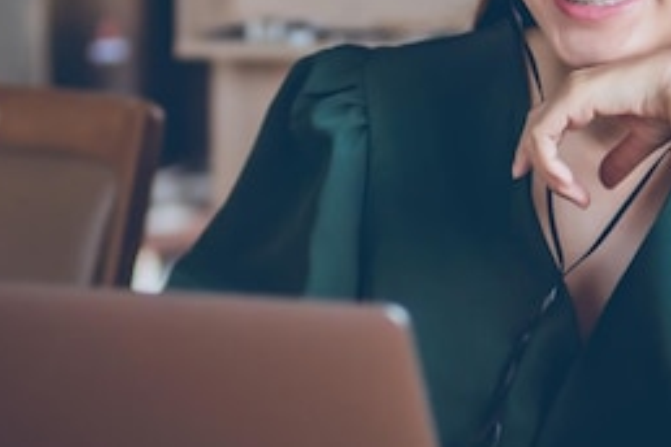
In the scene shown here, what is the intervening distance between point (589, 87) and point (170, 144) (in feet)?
17.2

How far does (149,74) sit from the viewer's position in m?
6.44

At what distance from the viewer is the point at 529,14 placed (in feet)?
5.25

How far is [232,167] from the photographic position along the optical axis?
389 cm

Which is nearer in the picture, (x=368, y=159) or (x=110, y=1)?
(x=368, y=159)

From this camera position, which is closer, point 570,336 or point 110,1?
point 570,336

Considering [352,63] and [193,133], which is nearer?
[352,63]

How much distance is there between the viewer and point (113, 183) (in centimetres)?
181

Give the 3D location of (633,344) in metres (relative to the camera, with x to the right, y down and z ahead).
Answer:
(0.19, 0.08, 1.42)

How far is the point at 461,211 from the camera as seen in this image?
1.55 metres

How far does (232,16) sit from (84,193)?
2.16 m

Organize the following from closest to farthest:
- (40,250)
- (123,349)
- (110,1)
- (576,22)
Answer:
(123,349) → (576,22) → (40,250) → (110,1)

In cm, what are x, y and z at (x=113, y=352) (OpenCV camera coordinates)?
(-9, 5, 89)

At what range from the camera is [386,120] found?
160 cm

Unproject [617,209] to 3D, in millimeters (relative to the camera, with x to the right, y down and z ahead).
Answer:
(189, -10, 1491)

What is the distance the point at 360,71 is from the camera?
1632 millimetres

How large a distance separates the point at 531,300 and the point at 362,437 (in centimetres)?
62

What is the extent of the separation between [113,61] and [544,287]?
4.98 metres

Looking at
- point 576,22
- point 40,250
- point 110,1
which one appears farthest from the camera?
point 110,1

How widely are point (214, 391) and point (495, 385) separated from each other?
613 mm

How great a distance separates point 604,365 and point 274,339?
0.61 metres

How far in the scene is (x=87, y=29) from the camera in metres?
6.46

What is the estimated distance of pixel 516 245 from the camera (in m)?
1.50
